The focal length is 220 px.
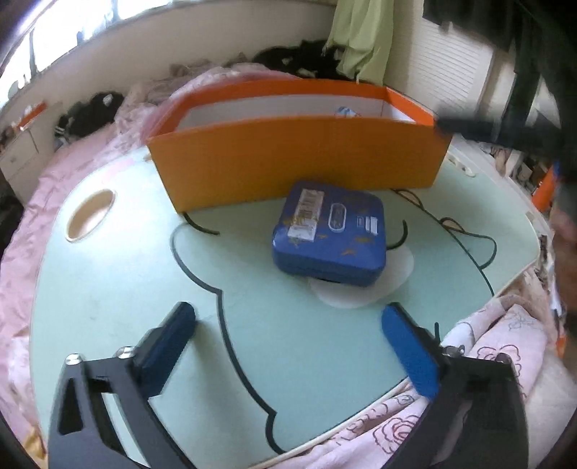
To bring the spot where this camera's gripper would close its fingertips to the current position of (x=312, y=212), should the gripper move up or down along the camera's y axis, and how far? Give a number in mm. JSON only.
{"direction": "up", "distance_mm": 53}

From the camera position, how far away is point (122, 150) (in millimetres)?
435

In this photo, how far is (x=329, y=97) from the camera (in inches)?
8.59

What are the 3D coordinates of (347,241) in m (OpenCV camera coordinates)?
(0.033, 0.000, 0.118)

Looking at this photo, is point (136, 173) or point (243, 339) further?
point (136, 173)

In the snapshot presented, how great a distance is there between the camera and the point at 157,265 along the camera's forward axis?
0.13m

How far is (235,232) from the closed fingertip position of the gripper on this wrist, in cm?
5.8

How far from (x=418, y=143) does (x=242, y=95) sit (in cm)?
18.8

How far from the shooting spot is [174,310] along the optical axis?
95mm

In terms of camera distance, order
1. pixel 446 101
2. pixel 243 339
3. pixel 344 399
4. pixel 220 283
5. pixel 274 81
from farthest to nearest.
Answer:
pixel 446 101, pixel 274 81, pixel 220 283, pixel 243 339, pixel 344 399

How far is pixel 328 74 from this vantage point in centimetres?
97.6

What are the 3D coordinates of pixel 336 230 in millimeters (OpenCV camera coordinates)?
(28, -7, 123)

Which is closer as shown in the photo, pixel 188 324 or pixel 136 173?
pixel 188 324

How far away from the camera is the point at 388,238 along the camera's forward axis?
147 millimetres

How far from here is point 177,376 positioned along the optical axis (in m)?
0.09

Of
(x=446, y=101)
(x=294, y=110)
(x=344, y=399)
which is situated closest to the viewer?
(x=344, y=399)

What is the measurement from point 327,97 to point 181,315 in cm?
26.0

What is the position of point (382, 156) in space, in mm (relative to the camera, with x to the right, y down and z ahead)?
(73, -66, 150)

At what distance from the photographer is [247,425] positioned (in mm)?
78

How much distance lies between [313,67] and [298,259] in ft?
4.42

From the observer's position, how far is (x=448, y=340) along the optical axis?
92 mm

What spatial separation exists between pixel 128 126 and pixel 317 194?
2.747 ft

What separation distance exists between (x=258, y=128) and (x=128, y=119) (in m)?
0.89

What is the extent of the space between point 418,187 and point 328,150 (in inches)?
4.23

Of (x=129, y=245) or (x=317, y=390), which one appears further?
(x=129, y=245)

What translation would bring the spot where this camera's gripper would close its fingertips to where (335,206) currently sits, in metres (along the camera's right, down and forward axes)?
(0.031, -0.057, 0.003)

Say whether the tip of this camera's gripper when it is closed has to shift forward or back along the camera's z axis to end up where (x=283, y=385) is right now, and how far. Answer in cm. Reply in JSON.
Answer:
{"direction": "back", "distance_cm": 3.9}
